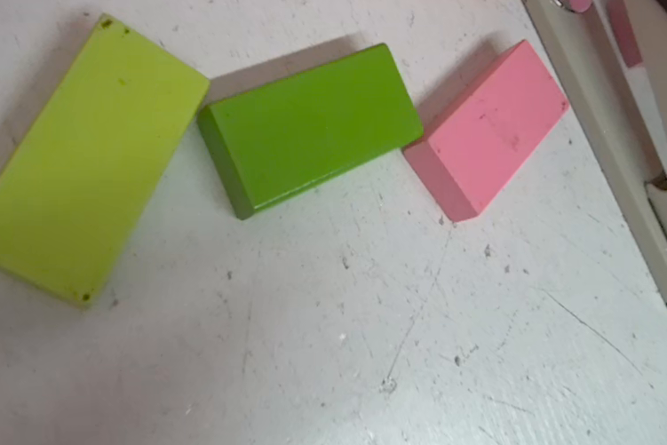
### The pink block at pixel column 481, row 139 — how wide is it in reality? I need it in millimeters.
I'd estimate 30 mm.

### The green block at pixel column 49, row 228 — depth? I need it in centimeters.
Depth: 13.0 cm.

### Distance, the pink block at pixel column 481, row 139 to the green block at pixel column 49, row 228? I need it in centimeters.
Approximately 12.4 cm.

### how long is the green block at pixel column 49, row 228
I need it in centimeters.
I'd say 5.8 cm.

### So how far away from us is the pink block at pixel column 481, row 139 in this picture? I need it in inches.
I'd say 7.5 in.

